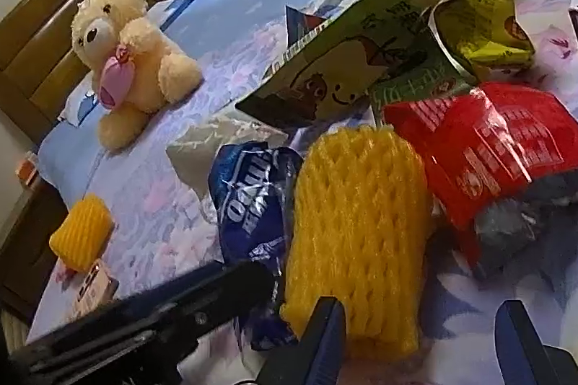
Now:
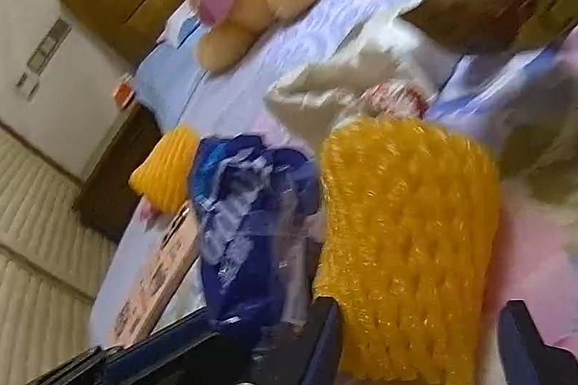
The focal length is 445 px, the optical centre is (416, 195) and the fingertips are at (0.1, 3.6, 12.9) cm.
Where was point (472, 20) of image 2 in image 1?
[284, 104]
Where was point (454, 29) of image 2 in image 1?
[274, 111]
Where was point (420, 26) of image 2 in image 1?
[248, 112]
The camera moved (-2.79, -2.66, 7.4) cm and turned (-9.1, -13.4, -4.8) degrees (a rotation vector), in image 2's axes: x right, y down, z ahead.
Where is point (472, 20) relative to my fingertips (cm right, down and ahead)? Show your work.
Match in image 1: (284, 104)
Lens distortion: too large to triangulate
Estimated depth ≈ 14.1 cm
Right of the camera ≈ 1.9 cm
Down from the camera ≈ -5.9 cm
Offset = (right, down, depth) - fingertips = (1.9, -5.9, 14.1) - (0.1, 3.6, 12.9) = (1.8, -9.5, 1.2) cm
Would the fingertips close on that exact spot? no
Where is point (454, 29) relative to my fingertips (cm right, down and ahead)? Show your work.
Match in image 1: (274, 111)
Lens distortion: too large to triangulate
Estimated depth ≈ 14.5 cm
Right of the camera ≈ 1.3 cm
Down from the camera ≈ -5.7 cm
Offset = (right, down, depth) - fingertips = (1.3, -5.7, 14.5) - (0.1, 3.6, 12.9) = (1.2, -9.3, 1.6) cm
Would the fingertips close on that exact spot? no
